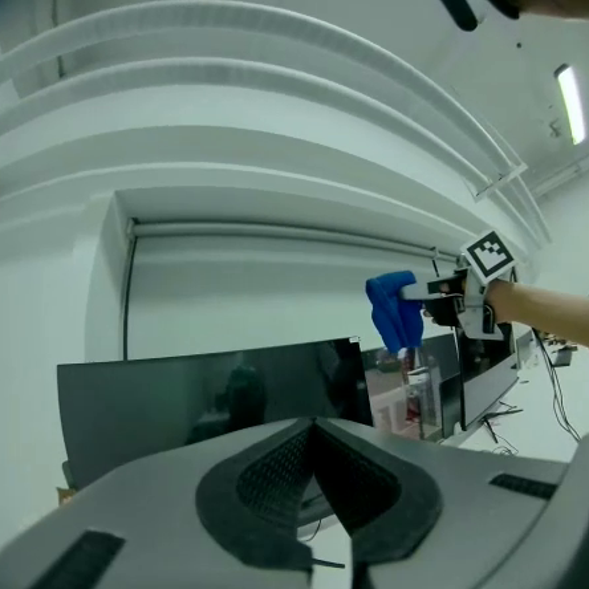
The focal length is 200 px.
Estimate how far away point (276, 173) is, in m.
0.71
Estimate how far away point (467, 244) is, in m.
0.25
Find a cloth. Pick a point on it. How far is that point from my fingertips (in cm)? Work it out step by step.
Where the fingertips would meet: pixel (322, 408), depth ≈ 11.0 cm
Cloth: pixel (393, 308), depth ≈ 35.0 cm
Forward = object depth - fingertip depth = 35.0 - 11.0 = 24.0 cm
Right of the fingertips ≈ 14.7 cm
Down from the fingertips ≈ -6.8 cm
Total distance = √(forward² + right² + down²) = √(24.0² + 14.7² + (-6.8)²) = 29.0 cm
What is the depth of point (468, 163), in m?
0.76
